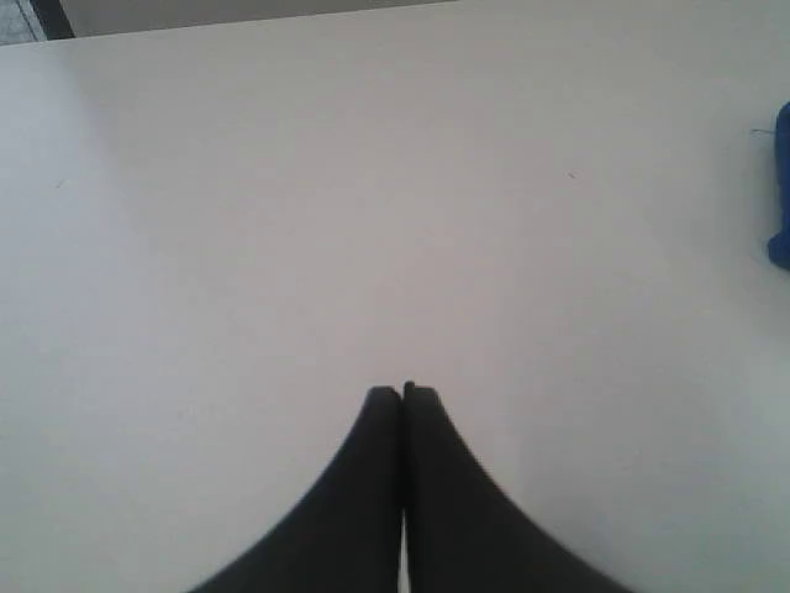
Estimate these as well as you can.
**From the wrist camera, does the towel @ (780, 185) show up left or right of the gripper?
(A) right
(B) left**
A

**What's the z-distance of the towel @ (780, 185) from the camera?
(A) 36 cm
(B) 72 cm
(C) 18 cm
(D) 147 cm**
A

